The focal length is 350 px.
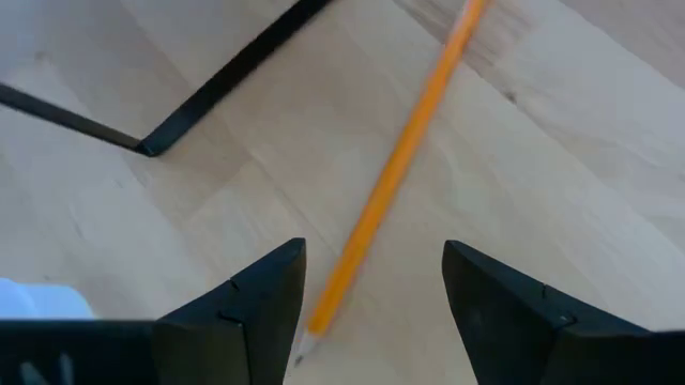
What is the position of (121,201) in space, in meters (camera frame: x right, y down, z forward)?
(-0.105, 0.002, 0.162)

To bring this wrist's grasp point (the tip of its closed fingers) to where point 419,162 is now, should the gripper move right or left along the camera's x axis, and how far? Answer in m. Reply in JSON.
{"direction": "right", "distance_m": 0.021}

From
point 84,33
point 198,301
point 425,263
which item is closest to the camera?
point 198,301

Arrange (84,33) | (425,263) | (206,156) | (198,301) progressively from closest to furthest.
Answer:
(198,301) → (425,263) → (206,156) → (84,33)

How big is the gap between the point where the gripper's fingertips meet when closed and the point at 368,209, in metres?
0.035

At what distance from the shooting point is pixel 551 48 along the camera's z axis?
0.475 ft

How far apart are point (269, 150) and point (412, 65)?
0.074 meters

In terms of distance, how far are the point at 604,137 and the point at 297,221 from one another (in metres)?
0.128

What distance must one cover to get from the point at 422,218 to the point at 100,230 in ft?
0.483

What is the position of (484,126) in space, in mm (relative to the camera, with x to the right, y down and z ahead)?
(58, -29, 143)

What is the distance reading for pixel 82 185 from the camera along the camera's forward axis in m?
0.166

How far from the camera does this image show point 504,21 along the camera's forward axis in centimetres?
15.0

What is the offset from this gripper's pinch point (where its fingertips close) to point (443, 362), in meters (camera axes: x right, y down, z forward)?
(0.027, 0.043, 0.020)

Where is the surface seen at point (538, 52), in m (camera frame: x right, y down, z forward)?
(0.082, -0.061, 0.145)

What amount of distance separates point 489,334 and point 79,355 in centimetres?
7.6

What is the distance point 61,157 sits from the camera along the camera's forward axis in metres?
0.171

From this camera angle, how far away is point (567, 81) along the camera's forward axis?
14.1 centimetres

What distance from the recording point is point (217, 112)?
0.163 metres

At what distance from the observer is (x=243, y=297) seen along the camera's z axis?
6.8 centimetres

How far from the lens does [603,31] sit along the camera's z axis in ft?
0.469

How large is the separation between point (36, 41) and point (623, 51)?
0.940 feet

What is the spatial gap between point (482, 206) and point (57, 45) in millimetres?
231

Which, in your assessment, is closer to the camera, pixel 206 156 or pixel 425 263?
pixel 425 263

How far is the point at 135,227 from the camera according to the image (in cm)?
15.8

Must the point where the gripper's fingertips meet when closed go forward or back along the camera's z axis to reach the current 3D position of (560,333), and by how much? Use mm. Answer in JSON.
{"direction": "back", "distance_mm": 53}

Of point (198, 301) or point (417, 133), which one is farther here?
point (417, 133)

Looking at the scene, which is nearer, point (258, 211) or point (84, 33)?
point (258, 211)
